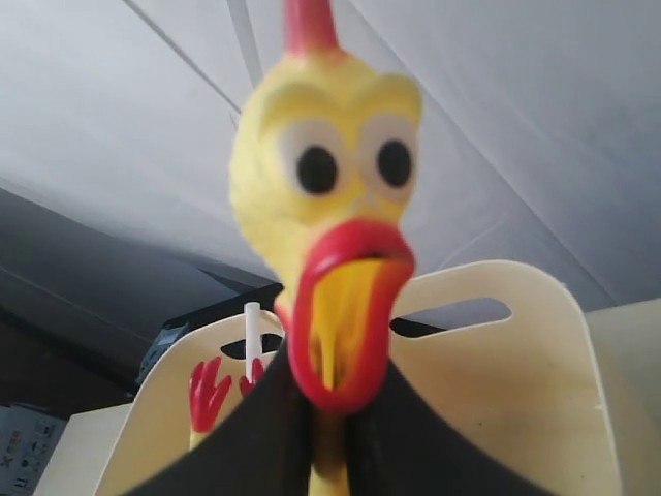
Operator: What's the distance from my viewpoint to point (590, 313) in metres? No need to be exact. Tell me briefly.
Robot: About 0.36 m.
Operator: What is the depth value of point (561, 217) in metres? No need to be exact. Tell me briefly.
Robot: 0.47 m from the camera.
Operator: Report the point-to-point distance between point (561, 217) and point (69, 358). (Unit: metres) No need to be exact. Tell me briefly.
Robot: roughly 0.84 m
